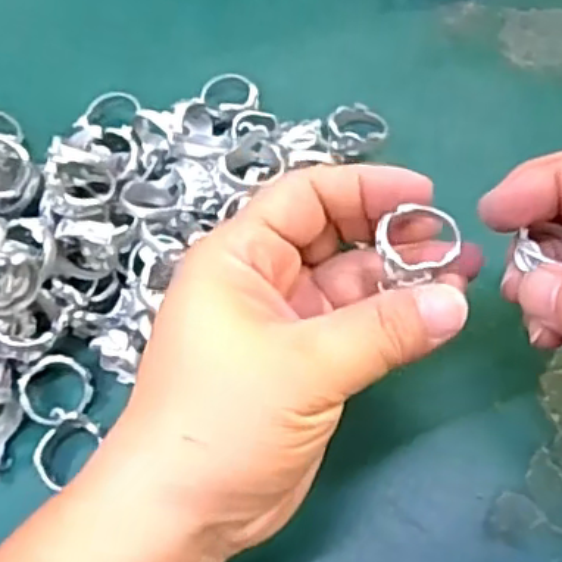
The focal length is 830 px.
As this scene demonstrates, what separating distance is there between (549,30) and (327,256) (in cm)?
18.2

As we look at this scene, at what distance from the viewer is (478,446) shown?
30.5cm

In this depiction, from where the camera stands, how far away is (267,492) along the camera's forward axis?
0.230 metres

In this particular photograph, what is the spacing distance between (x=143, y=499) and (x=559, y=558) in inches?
5.94

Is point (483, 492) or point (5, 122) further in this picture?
point (5, 122)

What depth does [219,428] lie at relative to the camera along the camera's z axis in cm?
22.1

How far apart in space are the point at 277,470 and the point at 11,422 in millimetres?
140

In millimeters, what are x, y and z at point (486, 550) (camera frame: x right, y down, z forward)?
(72, 94, 289)

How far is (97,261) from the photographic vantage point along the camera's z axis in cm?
33.7

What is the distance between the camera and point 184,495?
8.71 inches

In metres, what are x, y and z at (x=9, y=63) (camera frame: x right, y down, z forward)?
(-0.126, -0.102, 0.402)

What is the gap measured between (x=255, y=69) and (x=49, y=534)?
231mm

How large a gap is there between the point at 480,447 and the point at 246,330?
0.398ft

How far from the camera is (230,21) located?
40.0 centimetres

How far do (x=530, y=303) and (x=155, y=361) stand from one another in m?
0.107

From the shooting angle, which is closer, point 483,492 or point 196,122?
point 483,492

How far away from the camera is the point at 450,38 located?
1.229 feet

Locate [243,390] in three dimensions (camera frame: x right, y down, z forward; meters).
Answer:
(-0.009, 0.028, 0.222)

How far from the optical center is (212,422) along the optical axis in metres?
0.221

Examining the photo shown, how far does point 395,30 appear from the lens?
1.255 feet
